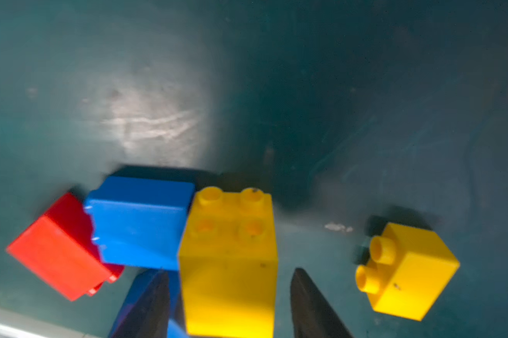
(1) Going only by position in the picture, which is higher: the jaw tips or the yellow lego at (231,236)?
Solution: the yellow lego at (231,236)
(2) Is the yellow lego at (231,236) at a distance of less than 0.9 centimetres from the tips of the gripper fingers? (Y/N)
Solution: N
